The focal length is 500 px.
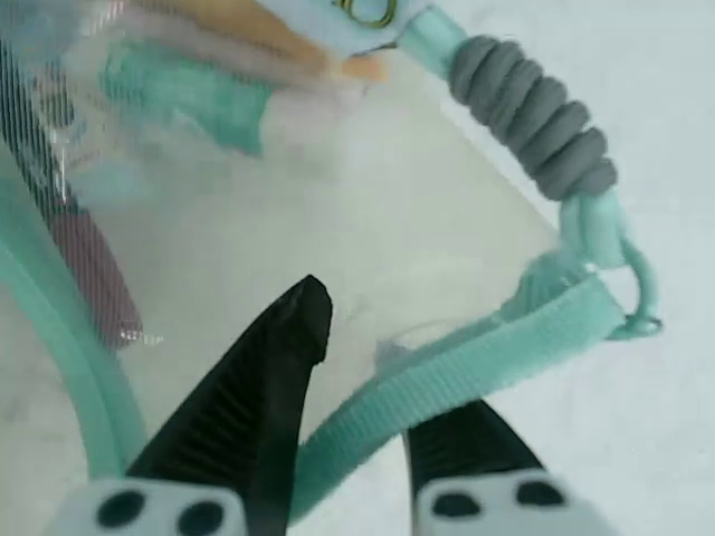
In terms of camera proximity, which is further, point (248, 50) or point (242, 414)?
point (248, 50)

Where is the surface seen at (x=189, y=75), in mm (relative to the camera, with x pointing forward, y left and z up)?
(140, 50, 54)

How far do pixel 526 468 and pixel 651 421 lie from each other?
14.0 centimetres

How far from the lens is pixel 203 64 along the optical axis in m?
0.141

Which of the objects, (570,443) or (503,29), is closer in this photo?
(503,29)

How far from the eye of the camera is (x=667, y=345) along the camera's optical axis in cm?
18.4

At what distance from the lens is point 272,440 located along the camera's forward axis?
0.093 m

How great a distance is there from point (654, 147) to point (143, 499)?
17.1 cm

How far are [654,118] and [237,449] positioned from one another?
0.518 feet

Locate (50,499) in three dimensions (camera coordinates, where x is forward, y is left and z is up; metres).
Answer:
(0.182, 0.115, -0.084)

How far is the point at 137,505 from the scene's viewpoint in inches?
2.84

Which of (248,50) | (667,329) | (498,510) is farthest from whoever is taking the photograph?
(667,329)

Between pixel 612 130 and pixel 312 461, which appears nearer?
pixel 312 461

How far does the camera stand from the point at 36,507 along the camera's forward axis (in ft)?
0.597

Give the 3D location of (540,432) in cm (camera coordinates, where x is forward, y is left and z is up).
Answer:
(19.0, -6.4, -6.2)

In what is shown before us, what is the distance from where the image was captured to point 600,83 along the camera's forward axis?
6.22 inches

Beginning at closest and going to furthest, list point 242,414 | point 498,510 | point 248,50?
point 498,510
point 242,414
point 248,50

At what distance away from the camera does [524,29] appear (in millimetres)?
153

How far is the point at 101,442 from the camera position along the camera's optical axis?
0.436 ft

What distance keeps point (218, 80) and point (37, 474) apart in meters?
0.152

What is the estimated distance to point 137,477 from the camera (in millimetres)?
77

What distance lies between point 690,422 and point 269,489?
0.178 metres

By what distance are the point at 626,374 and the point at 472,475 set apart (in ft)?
0.427
